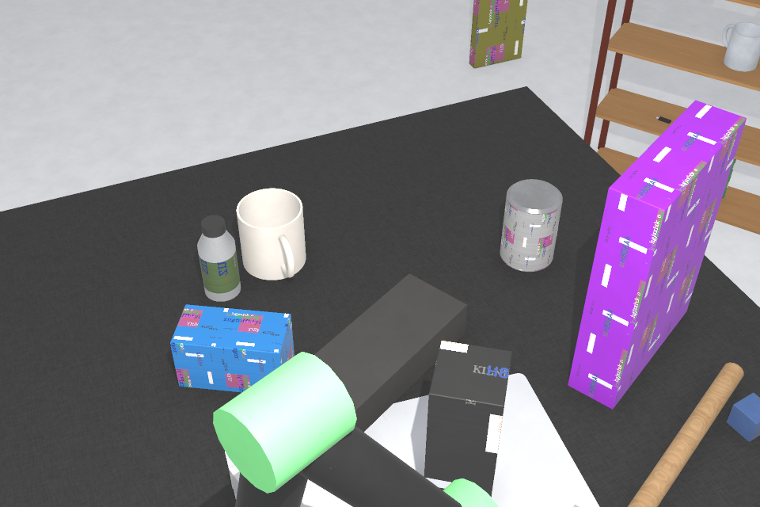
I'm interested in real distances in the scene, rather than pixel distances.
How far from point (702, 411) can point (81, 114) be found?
2.252 m

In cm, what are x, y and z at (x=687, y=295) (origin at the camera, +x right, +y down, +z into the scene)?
(39.1, 5.4, 117.8)

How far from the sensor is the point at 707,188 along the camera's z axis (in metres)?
1.009

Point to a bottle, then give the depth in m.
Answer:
(218, 260), 1.184 m

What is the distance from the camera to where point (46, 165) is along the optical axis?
8.585 ft

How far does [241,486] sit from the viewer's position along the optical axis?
26.07 inches

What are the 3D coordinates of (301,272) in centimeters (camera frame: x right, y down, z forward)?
(-10.8, 2.7, 127.5)

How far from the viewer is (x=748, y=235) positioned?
2395 mm

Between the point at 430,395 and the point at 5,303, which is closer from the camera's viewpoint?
the point at 430,395

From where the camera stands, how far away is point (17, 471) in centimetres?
102.9

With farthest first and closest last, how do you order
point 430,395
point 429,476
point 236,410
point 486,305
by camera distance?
point 486,305, point 429,476, point 430,395, point 236,410

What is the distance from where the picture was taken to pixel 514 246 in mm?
1252

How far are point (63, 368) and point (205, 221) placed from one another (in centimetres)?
25.1

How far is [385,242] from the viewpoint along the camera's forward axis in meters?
1.324

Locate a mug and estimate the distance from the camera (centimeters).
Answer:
(272, 243), 122.1 centimeters

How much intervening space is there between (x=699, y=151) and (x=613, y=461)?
13.97 inches

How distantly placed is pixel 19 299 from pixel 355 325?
46.4 cm

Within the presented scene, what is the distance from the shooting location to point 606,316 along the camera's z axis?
1022 mm

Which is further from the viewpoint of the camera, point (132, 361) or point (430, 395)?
point (132, 361)
